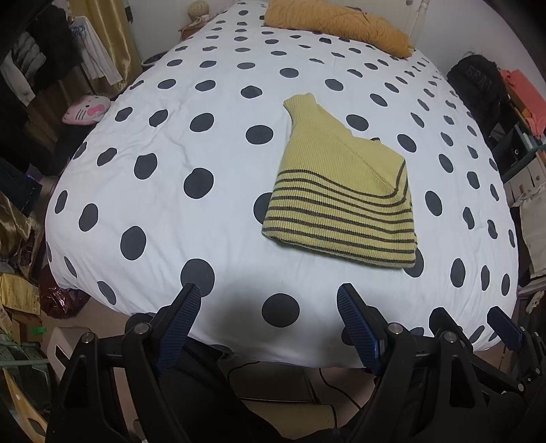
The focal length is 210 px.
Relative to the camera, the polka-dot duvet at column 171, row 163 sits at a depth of 0.394 m.
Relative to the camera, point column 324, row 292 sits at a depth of 0.319 m.
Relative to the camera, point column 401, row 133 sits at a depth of 0.451 m.
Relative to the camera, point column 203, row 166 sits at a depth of 0.392 m.
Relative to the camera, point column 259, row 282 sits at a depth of 0.325 m.
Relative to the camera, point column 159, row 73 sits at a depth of 0.528 m.
